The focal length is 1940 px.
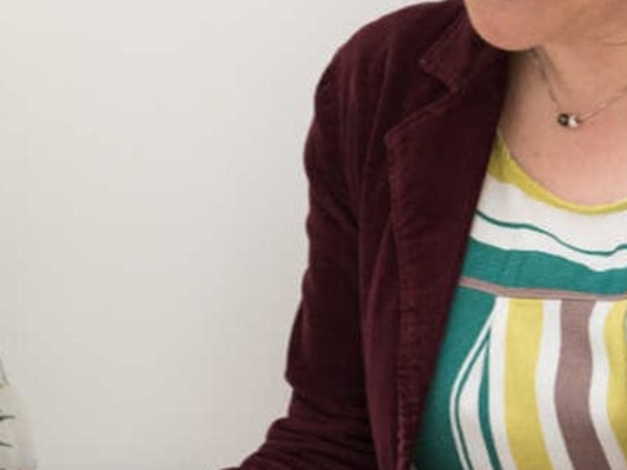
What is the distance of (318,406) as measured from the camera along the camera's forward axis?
5.17 feet

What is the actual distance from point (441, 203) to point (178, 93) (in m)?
0.42

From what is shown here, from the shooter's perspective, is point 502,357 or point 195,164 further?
point 195,164

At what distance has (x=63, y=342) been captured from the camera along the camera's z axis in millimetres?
1849

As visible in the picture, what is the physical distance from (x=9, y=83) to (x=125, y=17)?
5.1 inches

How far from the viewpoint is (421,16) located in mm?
1565

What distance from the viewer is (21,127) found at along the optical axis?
1.82 metres

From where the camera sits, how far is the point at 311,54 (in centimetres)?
179

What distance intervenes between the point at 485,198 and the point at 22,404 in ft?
1.52

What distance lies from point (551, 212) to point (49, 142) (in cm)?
57

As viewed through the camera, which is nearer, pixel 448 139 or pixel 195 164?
pixel 448 139

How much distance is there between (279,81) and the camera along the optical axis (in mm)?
1793

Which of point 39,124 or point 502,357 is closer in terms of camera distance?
point 502,357

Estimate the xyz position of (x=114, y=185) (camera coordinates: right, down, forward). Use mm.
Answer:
(-188, -47, 1818)

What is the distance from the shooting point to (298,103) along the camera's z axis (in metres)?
1.80

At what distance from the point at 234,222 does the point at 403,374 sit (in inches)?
16.3

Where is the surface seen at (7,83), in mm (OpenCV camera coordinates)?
(-288, -143, 1810)

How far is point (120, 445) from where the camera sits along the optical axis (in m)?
1.86

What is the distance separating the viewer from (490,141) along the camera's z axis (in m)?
1.48

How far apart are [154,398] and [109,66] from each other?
12.6 inches

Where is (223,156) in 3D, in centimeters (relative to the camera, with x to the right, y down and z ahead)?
(-8, -7, 181)
